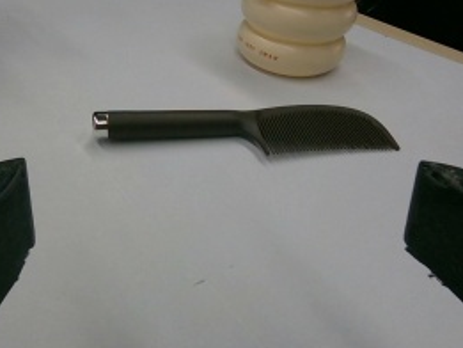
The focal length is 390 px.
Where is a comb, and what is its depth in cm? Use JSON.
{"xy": [302, 126], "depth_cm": 27.7}
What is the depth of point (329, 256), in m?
0.204
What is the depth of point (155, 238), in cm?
20.7
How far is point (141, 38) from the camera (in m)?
0.403
